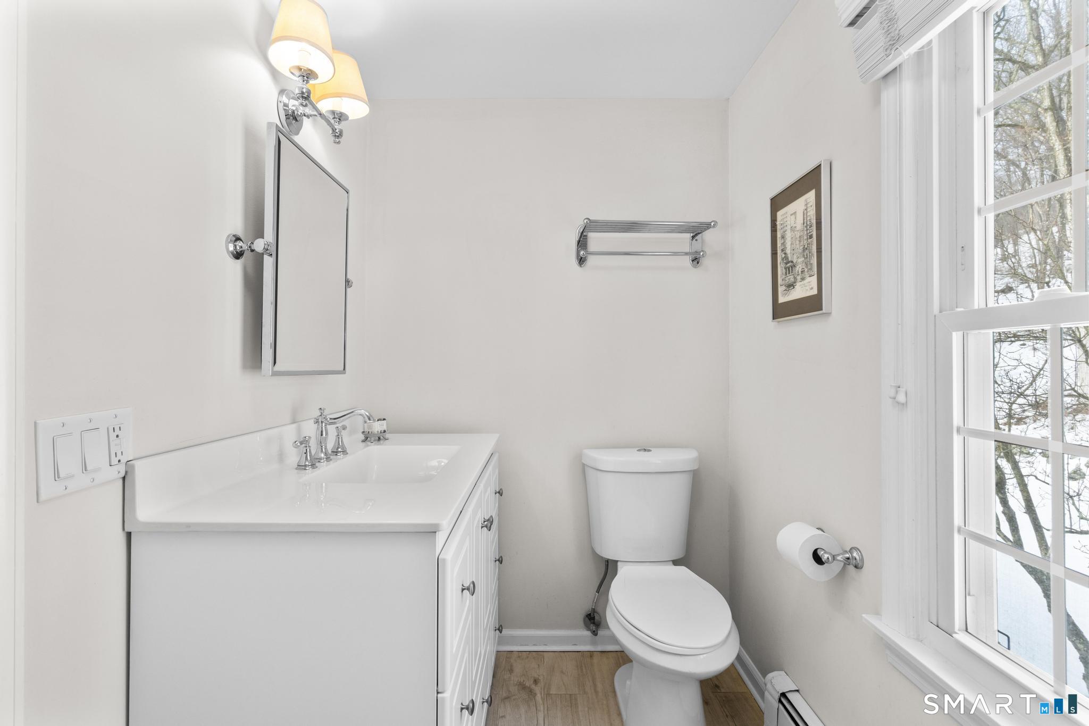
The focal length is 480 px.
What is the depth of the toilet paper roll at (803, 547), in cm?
125.0
